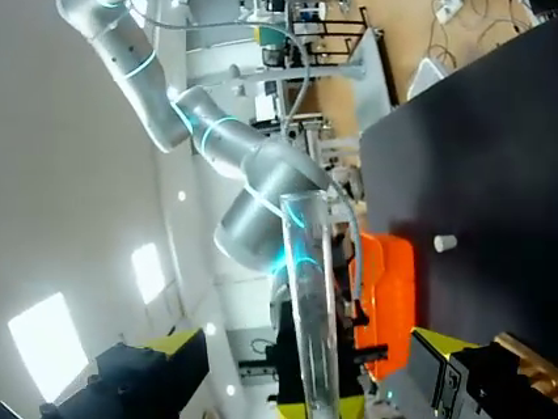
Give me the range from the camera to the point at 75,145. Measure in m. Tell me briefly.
Approximately 1.93 m.
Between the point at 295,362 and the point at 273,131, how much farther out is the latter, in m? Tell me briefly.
Around 4.87 m deeper.
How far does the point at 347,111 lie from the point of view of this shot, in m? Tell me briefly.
Approximately 3.27 m.
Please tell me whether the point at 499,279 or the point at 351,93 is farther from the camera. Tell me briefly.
It would be the point at 351,93.
